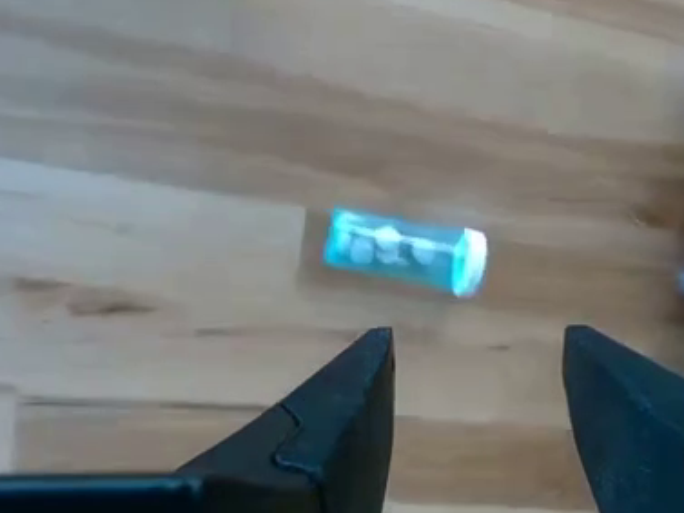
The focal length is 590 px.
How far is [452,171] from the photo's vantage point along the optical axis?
25.0 cm

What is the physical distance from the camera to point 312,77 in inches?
9.42

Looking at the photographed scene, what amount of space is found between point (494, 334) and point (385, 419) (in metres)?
0.187

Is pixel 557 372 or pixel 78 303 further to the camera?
pixel 557 372

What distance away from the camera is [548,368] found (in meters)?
0.272

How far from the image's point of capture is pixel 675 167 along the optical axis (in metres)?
0.257

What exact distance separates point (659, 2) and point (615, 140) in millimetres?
64

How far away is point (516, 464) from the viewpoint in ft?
0.919

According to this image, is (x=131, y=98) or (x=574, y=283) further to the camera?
(x=574, y=283)

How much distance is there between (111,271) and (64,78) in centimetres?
7.4

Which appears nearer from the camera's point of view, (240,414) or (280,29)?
(280,29)

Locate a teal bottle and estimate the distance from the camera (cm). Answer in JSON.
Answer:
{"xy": [405, 252], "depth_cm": 25.0}

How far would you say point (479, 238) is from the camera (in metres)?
0.247

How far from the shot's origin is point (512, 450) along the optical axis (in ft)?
0.913

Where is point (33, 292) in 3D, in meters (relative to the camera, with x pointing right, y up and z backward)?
(-0.118, -0.014, -0.248)

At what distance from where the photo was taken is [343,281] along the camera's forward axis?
10.09 inches

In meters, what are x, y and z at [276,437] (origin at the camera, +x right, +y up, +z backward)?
(-0.007, -0.020, -0.067)
